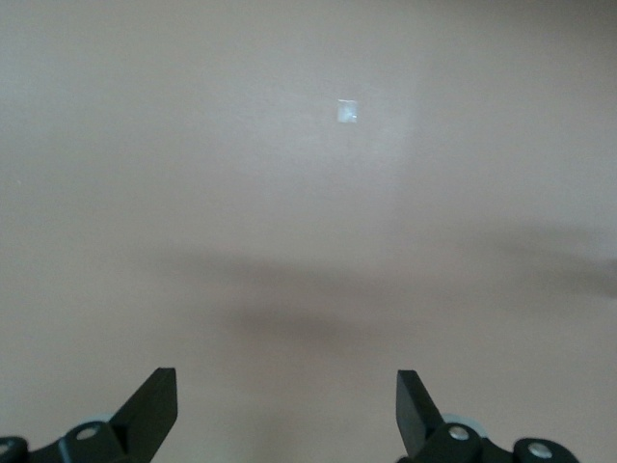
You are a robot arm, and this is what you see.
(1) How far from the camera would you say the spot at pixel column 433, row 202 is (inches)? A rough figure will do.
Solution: Depth: 21 in.
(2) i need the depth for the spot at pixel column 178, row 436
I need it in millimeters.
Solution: About 586 mm from the camera.
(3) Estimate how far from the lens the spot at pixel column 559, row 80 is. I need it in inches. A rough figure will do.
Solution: Approximately 20 in.
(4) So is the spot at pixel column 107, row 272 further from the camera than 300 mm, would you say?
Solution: Yes.
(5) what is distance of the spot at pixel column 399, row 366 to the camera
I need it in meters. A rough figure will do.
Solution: Close to 0.57 m.
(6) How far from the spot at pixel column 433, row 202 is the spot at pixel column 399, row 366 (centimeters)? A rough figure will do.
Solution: Just about 25 cm.
